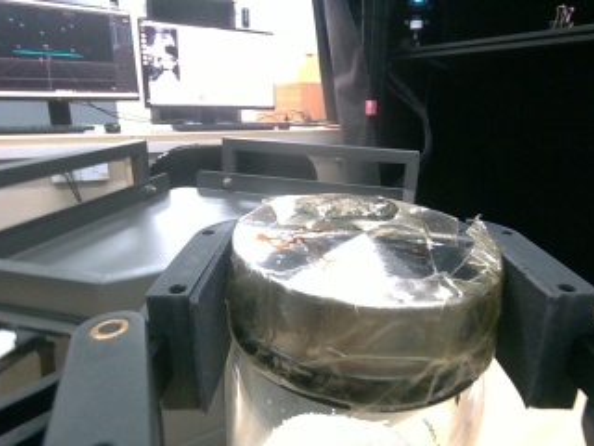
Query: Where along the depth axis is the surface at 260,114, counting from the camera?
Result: Roughly 86.1 in
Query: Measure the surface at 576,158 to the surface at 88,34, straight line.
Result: Roughly 72.0 in
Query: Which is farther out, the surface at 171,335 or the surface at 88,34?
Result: The surface at 88,34
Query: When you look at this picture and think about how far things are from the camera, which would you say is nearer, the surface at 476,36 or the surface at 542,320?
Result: The surface at 542,320
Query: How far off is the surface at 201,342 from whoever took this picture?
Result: Roughly 2.9 in
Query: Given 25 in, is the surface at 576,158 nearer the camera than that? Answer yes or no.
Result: No
